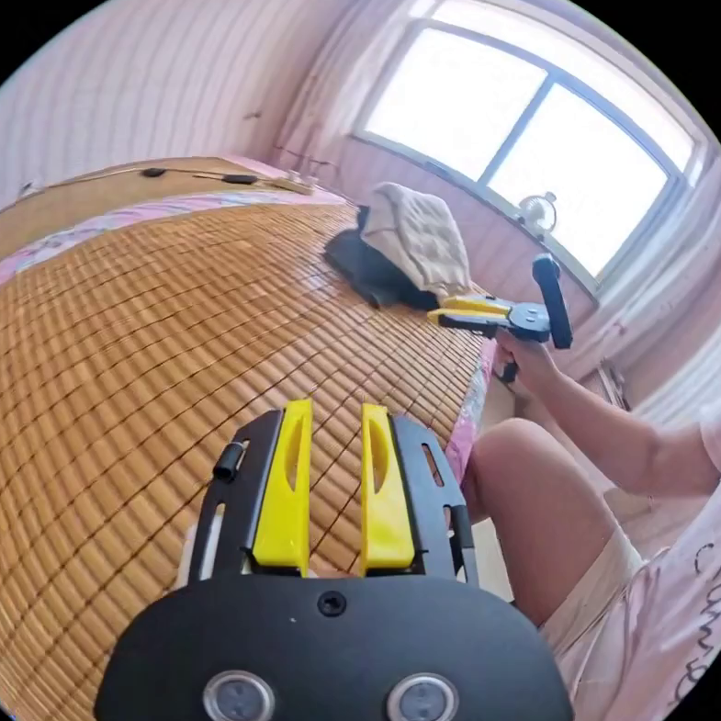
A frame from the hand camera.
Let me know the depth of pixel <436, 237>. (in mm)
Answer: It's roughly 662 millimeters from the lens.
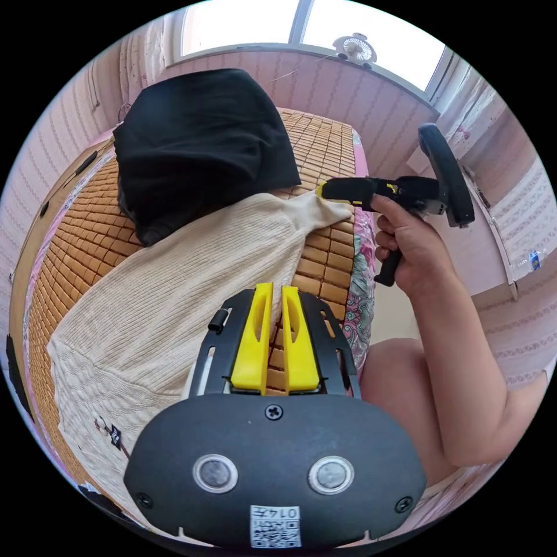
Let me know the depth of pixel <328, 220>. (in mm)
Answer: It's roughly 301 millimeters from the lens.
